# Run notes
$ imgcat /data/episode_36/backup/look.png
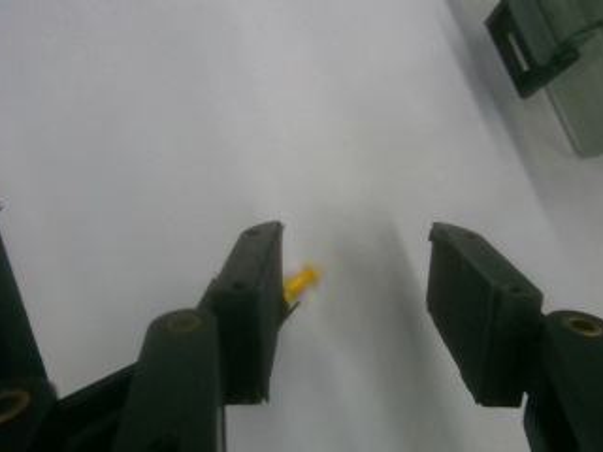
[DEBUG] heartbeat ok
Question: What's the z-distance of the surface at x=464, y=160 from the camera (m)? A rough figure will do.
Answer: ~0.13 m.

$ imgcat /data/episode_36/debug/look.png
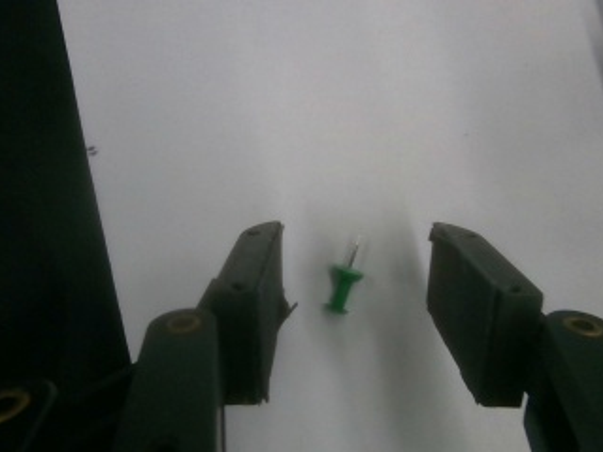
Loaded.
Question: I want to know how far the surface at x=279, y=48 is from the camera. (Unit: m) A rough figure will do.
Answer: ~0.13 m.

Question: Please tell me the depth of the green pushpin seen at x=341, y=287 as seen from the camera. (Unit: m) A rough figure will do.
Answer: ~0.12 m.

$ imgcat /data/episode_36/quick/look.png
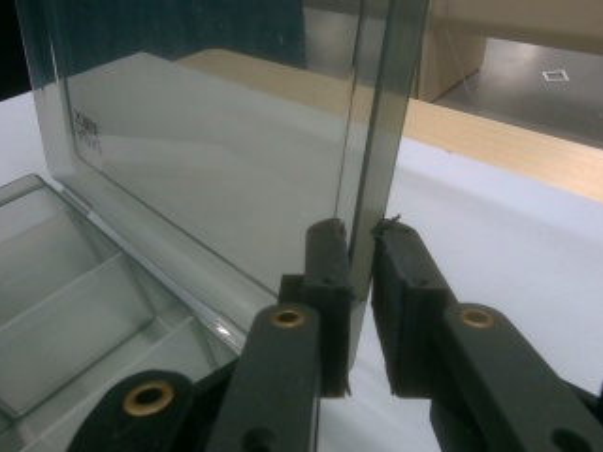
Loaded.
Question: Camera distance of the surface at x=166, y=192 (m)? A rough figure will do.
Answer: ~0.18 m.

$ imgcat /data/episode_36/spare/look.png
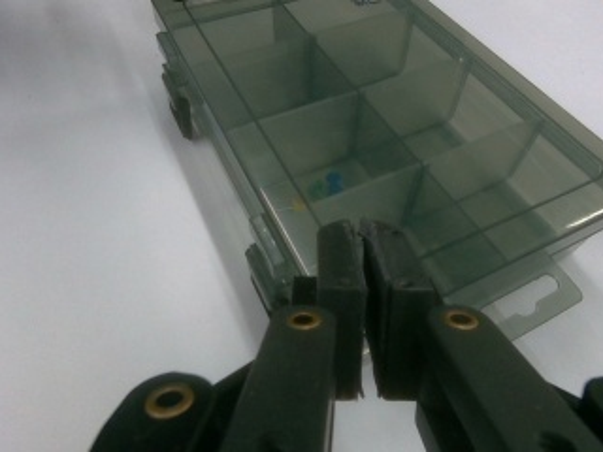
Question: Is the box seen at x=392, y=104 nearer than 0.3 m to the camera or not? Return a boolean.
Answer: True

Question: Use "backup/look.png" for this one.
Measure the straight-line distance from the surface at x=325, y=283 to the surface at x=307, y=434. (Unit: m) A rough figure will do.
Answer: ~0.05 m.

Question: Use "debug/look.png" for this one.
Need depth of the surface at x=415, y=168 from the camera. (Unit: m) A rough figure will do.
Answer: ~0.12 m.

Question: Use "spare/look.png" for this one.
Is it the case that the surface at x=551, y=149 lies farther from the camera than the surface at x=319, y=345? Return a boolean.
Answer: True

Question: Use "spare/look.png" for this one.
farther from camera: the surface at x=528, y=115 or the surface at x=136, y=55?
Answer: The surface at x=136, y=55.

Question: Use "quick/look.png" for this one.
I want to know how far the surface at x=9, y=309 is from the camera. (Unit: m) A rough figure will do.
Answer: ~0.19 m.

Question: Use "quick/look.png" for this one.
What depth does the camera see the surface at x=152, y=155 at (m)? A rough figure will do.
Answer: ~0.18 m.

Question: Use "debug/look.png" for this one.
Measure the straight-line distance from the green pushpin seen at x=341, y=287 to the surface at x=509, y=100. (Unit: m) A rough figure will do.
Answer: ~0.08 m.

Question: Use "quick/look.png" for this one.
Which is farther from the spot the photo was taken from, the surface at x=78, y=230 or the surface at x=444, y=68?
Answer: The surface at x=444, y=68.

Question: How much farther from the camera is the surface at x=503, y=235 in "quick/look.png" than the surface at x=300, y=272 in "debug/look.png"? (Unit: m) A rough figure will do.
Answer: 0.08 m.

